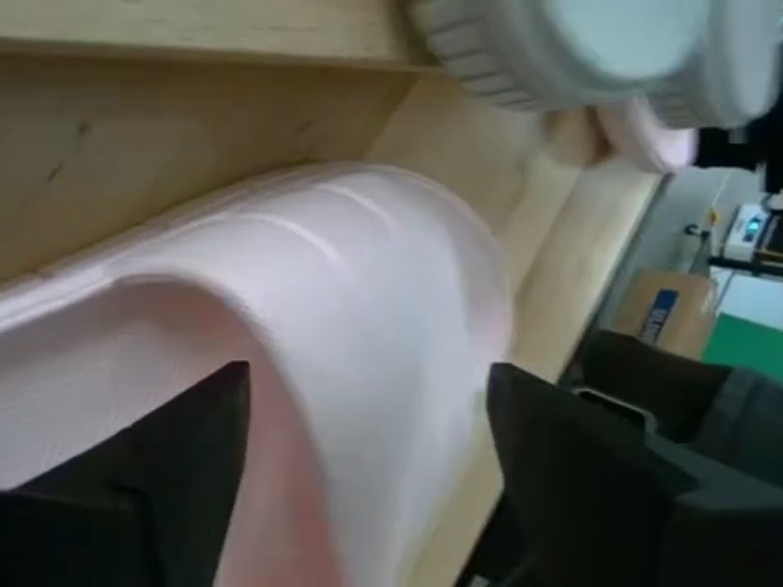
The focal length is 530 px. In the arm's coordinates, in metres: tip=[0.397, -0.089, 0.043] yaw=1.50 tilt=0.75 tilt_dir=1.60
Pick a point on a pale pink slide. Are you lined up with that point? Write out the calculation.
Pale pink slide: at (348, 253)
Spot straight below the gripper: (340, 372)
Error right in the image ≈ 0.011 m
Error up in the image ≈ 0.024 m
Image right, in the arm's axes = (cos(yaw), sin(yaw)) = (cos(1.50), sin(1.50)) = (0.071, 0.997)
Image up, in the arm's axes = (-sin(yaw), cos(yaw)) = (-0.997, 0.071)
Move = error right × image right + error up × image up = 0.011 × (0.071, 0.997) + 0.024 × (-0.997, 0.071) = (-0.023, 0.013) m
Goal = tip + move = (0.397, -0.089) + (-0.023, 0.013) = (0.374, -0.076) m
Distance to move = √((-0.023)² + 0.013²) = 0.026 m
Lined up (within 0.02 m)? 0.026 ≥ 0.02, so no
